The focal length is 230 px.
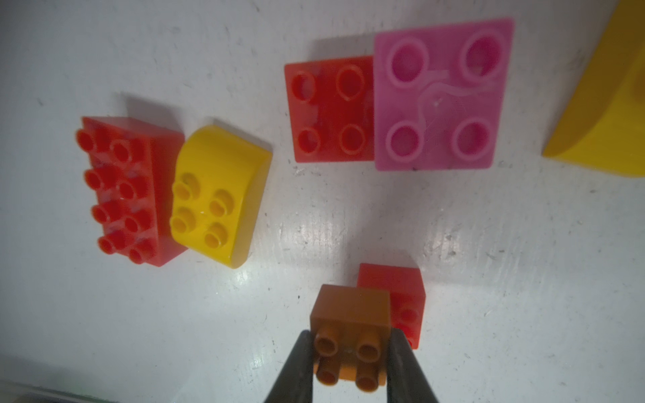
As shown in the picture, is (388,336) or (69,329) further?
(69,329)

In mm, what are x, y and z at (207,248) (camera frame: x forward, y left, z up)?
(107, 62, -18)

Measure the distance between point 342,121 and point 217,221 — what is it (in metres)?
0.070

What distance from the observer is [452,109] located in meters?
0.061

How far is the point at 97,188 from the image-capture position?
105mm

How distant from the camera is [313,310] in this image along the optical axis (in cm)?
9.3

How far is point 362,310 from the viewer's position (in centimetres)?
9.2

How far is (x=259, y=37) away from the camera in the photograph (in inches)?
3.52

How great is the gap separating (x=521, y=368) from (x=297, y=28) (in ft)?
0.635

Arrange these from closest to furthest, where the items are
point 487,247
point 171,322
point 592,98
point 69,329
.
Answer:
point 592,98 < point 487,247 < point 171,322 < point 69,329

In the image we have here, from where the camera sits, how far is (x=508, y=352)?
12.4 cm

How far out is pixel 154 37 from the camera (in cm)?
9.6

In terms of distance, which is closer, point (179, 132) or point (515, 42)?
point (515, 42)

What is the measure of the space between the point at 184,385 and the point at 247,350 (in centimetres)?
7.8

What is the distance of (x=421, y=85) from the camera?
0.198ft

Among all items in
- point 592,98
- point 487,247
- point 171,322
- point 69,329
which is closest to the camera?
point 592,98

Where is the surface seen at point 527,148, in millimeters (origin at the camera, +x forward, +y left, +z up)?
(89, -75, 23)

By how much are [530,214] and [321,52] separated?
4.22 inches

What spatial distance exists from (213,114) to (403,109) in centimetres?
8.6

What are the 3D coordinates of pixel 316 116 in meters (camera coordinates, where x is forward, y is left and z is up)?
(0.079, 0.007, 0.030)

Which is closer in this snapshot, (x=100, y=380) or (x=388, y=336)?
(x=388, y=336)

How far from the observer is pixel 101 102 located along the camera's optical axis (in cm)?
10.9

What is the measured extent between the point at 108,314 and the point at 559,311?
0.933 feet
